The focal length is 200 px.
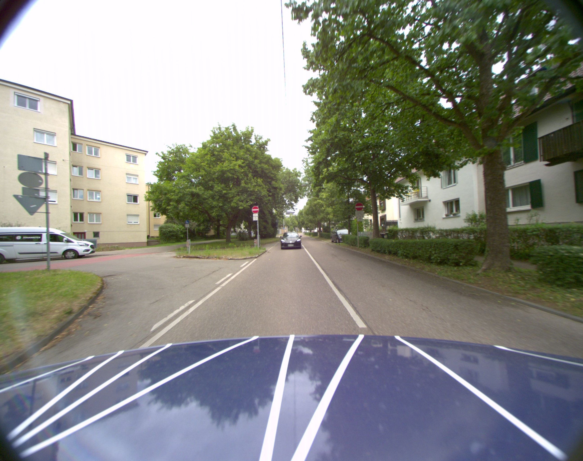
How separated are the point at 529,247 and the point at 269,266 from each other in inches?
413

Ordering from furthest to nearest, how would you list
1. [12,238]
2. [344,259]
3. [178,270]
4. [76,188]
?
[76,188] → [12,238] → [344,259] → [178,270]

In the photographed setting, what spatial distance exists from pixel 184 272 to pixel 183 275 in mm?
782

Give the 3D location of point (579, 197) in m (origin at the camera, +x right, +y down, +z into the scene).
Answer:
(11.87, -1.47, 8.47)

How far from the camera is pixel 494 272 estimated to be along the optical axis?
5263 millimetres

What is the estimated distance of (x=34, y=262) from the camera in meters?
14.4

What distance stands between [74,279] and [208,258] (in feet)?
19.8

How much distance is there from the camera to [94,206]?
1037 inches

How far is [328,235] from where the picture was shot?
31.3 meters

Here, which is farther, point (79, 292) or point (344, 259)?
point (344, 259)

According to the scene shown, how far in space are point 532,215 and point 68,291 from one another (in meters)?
19.1

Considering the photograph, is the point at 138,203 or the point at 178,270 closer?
the point at 178,270

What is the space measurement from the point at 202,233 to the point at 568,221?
52.5 m

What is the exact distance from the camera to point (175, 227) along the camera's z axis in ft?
115

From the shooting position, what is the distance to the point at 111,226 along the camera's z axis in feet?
90.0

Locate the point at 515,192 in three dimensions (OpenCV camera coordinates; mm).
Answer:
(12388, -2257, 11383)

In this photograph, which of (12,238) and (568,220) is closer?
(568,220)

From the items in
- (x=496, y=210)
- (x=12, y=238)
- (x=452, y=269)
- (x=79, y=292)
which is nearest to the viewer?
(x=496, y=210)

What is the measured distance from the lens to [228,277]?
7859mm

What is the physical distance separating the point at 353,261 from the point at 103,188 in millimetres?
33339

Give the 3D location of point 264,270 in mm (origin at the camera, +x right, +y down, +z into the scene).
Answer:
(-1232, 1645, 8975)

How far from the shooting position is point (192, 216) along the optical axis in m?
28.7

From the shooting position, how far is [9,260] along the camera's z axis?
13.0m
